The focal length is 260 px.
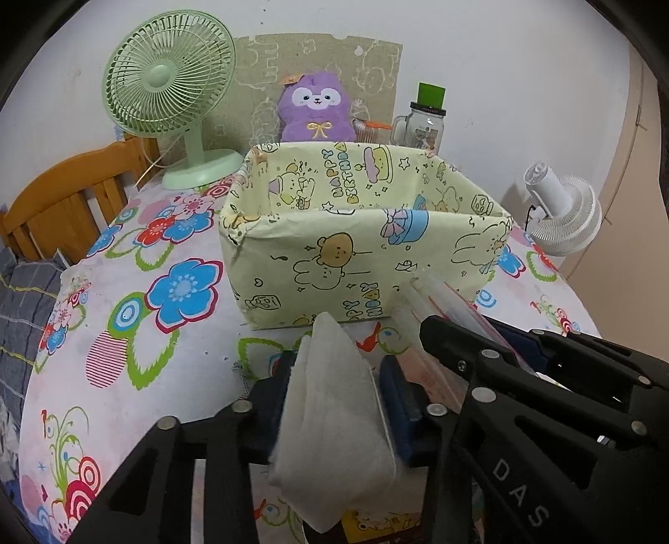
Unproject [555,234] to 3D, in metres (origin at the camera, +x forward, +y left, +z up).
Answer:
(0.526, -0.625, 0.166)

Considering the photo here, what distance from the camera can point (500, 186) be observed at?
660 mm

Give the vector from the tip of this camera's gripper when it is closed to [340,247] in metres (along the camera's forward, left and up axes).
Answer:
(0.005, -0.002, 0.059)

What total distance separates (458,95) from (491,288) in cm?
54.9

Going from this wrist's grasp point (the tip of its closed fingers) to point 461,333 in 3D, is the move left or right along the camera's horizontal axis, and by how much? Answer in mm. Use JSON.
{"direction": "right", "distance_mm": 52}

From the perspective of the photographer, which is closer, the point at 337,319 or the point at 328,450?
the point at 328,450

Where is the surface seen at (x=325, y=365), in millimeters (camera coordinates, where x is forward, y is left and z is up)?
(96, 4, -28)

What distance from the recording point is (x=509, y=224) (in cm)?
15.0

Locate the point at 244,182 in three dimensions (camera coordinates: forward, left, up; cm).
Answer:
(16.6, 6.8, 8.0)

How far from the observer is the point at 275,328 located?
19.5 cm

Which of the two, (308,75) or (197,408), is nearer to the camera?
(197,408)

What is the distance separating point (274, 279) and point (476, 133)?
710 millimetres

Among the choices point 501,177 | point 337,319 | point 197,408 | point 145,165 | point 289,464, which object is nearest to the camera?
point 289,464

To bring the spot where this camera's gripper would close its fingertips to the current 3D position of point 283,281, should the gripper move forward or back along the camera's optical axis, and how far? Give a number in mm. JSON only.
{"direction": "forward", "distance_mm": 19}

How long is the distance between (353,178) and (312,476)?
26.6 centimetres

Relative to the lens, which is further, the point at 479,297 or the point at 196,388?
the point at 479,297

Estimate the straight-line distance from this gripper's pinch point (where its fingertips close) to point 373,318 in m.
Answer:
0.08

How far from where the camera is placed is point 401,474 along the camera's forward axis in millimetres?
65

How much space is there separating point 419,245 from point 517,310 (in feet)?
0.56

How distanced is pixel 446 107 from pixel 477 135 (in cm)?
12.9

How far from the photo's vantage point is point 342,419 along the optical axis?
79mm

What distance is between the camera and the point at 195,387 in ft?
0.51

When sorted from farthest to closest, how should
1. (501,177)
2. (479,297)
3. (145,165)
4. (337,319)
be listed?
(501,177)
(145,165)
(479,297)
(337,319)

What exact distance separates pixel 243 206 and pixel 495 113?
738 millimetres

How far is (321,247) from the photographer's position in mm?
134

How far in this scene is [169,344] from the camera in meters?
0.18

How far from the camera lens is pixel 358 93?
449 millimetres
